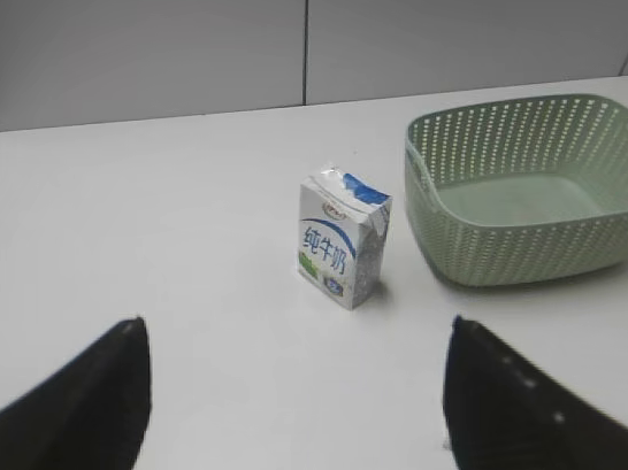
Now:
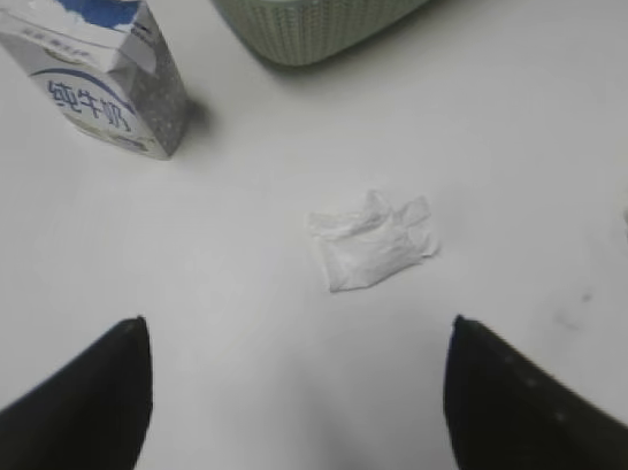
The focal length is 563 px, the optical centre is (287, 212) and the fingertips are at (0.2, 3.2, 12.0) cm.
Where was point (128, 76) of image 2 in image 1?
[365, 232]
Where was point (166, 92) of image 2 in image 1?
[374, 259]
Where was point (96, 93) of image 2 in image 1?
[335, 241]
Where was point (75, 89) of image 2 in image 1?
[322, 236]
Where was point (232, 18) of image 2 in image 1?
[429, 235]
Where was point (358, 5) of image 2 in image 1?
[520, 251]
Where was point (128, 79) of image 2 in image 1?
[364, 234]
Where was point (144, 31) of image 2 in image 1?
[385, 212]
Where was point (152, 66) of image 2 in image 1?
[381, 233]
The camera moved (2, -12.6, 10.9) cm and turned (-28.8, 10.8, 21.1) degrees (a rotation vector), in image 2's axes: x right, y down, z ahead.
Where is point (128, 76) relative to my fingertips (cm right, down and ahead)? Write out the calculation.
In image 1: (365, 232)
Lens distortion: small
With the camera's turn undone = (365, 232) rotated by (28.8, -10.8, -21.1) degrees = (207, -78)
Shift in y = -78 - 76 = -154 px
Pixels from centre = -78 - 212 = -290 px
Depth = (focal length * move down - pixels from centre * move ahead) / shift = (563 * (-12.6) - (-290) * 10.9) / (-154) = (-7093.8 - (-3161)) / (-154) = -3932.8 / (-154) = 25.5 cm
Right of the camera = (x - centre x) * depth / focal length = (128 - 287) * 25.5 / 563 = -7.2 cm
Down from the camera = (y - centre y) * depth / focal length = (76 - 212) * 25.5 / 563 = -6.2 cm
Offset = (right, down, depth) - fingertips = (-7.2, -6.2, 25.5) - (0.2, 3.2, 12.0) = (-7.4, -9.4, 13.5) cm
Is that point where the fingertips would close? no
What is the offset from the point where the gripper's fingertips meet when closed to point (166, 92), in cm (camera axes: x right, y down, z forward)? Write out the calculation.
In image 1: (374, 259)
Lens distortion: small
With the camera's turn undone = (374, 259) rotated by (28.8, -10.8, -21.1) degrees = (227, -50)
Shift in y = -50 - 92 = -142 px
Pixels from centre = -50 - 212 = -262 px
Depth = (focal length * move down - pixels from centre * move ahead) / shift = (563 * (-12.6) - (-262) * 10.9) / (-142) = (-7093.8 - (-2855.8)) / (-142) = -4238 / (-142) = 29.8 cm
Right of the camera = (x - centre x) * depth / focal length = (166 - 287) * 29.8 / 563 = -6.4 cm
Down from the camera = (y - centre y) * depth / focal length = (92 - 212) * 29.8 / 563 = -6.4 cm
Offset = (right, down, depth) - fingertips = (-6.4, -6.4, 29.8) - (0.2, 3.2, 12.0) = (-6.6, -9.6, 17.8) cm
Is that point where the fingertips would close? no
